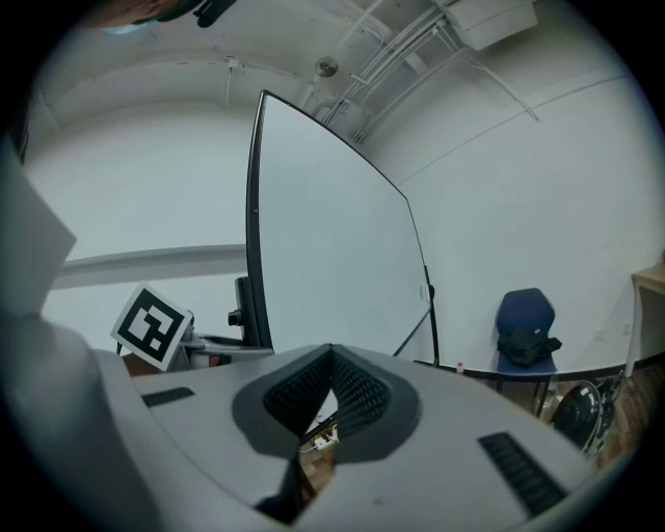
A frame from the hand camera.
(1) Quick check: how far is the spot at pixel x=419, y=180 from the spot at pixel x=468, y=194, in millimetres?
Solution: 530 mm
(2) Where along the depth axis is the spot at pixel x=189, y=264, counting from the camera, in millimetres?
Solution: 771 mm
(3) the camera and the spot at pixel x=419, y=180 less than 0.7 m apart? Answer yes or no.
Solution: No
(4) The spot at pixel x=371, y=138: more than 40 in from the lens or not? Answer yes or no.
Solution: Yes
